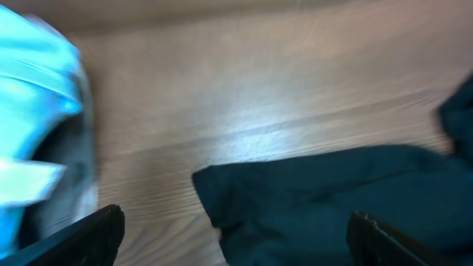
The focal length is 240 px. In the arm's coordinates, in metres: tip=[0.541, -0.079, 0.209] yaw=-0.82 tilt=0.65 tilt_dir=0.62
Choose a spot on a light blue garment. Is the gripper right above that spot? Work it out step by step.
Light blue garment: pixel (40, 63)
Spot straight below the gripper: (220, 191)
Offset right in the image ~ -0.141 m
Offset up in the image ~ 0.098 m
Image right, in the arm's axes = (cos(yaw), sin(yaw)) = (cos(-0.82), sin(-0.82)) = (0.682, -0.731)
Image up, in the arm's axes = (-sin(yaw), cos(yaw)) = (0.731, 0.682)
Move = offset right * image right + offset up * image up = -0.141 * (0.682, -0.731) + 0.098 * (0.731, 0.682) = (-0.025, 0.170) m
New position = tip + move = (0.541, -0.079) + (-0.025, 0.170) = (0.516, 0.091) m
Distance to move = sqrt((-0.025)**2 + 0.170**2) = 0.172 m
Lined up (within 0.02 m)? 0.172 >= 0.02, so no
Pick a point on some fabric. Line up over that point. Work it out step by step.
Fabric: pixel (279, 203)
Spot straight below the gripper: (220, 191)
Offset right in the image ~ 0.075 m
Offset up in the image ~ -0.015 m
Image right, in the arm's axes = (cos(yaw), sin(yaw)) = (cos(-0.82), sin(-0.82)) = (0.682, -0.731)
Image up, in the arm's axes = (-sin(yaw), cos(yaw)) = (0.731, 0.682)
Move = offset right * image right + offset up * image up = 0.075 * (0.682, -0.731) + (-0.015) * (0.731, 0.682) = (0.040, -0.065) m
New position = tip + move = (0.541, -0.079) + (0.040, -0.065) = (0.581, -0.144) m
Distance to move = sqrt(0.040**2 + (-0.065)**2) = 0.076 m
Already lined up (within 0.02 m)? 0.076 >= 0.02, so no
